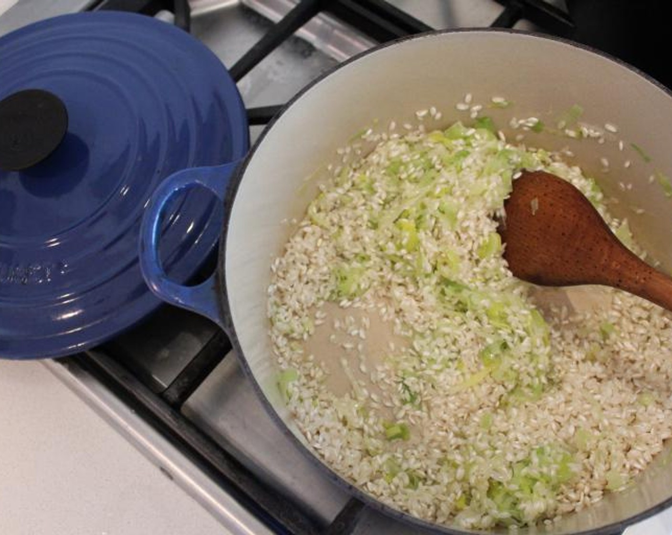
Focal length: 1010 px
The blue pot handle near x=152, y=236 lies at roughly fifty-three centimetres from the camera.
